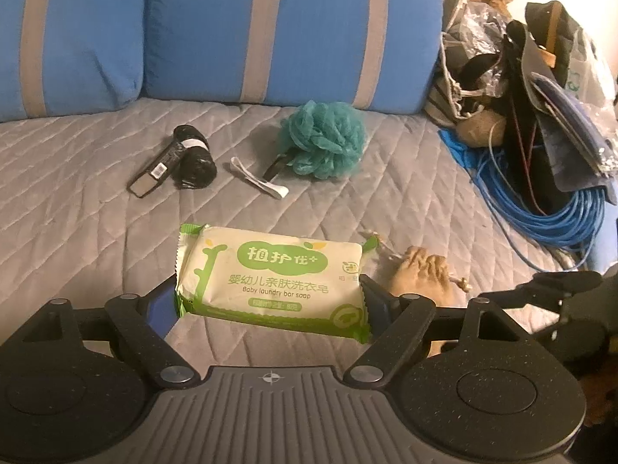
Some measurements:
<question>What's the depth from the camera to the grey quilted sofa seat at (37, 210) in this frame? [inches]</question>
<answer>Approximately 12.7 in</answer>
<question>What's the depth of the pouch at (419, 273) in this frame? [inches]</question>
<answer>Approximately 13.2 in</answer>
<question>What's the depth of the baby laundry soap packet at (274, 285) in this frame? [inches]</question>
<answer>Approximately 5.1 in</answer>
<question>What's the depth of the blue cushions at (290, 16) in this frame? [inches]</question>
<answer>Approximately 18.7 in</answer>
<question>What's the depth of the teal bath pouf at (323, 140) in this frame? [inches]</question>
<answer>Approximately 16.3 in</answer>
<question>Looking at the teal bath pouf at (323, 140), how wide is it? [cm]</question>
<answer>Approximately 11.6 cm</answer>
